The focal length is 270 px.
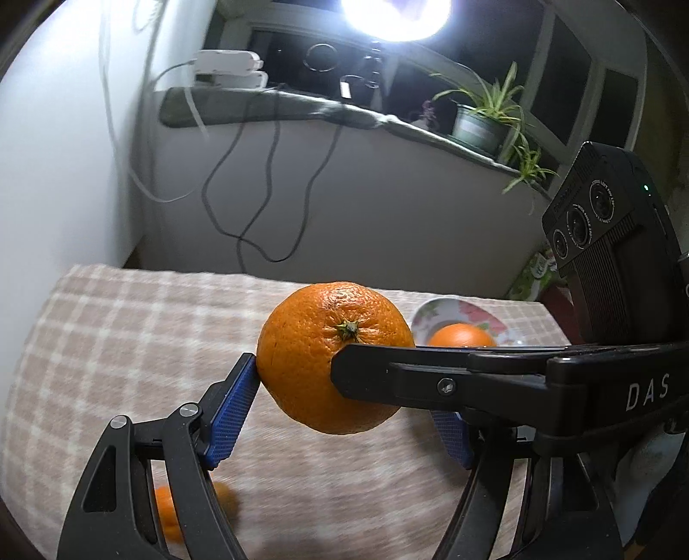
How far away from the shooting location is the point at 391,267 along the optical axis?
672 millimetres

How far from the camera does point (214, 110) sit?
13.49 inches

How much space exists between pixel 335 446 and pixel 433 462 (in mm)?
83

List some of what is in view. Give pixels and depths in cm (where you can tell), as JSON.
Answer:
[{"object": "potted plant", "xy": [486, 116], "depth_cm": 47.4}, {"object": "table run black cables", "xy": [258, 172]}, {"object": "checked cloth", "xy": [120, 327], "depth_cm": 17.9}, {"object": "small orange", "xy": [166, 512]}, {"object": "big orange", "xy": [321, 357], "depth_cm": 9.1}]

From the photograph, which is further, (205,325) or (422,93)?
(422,93)

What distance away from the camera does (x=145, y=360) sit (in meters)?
0.169

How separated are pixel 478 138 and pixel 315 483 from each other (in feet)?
2.384

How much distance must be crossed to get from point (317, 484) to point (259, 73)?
22.98 inches

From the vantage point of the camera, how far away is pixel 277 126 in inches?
15.27

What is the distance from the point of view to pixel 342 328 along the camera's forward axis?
9.7cm

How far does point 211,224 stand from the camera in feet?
1.551

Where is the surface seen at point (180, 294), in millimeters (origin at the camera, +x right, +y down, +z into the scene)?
(-159, 8, 230)

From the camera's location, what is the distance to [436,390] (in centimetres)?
6.6

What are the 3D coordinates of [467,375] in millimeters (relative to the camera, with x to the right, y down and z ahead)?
(34, 23, 61)

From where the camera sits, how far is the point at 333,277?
0.657m

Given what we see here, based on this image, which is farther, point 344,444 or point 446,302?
point 446,302

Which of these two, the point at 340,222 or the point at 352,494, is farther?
the point at 340,222

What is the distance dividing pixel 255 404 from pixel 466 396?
0.162 meters
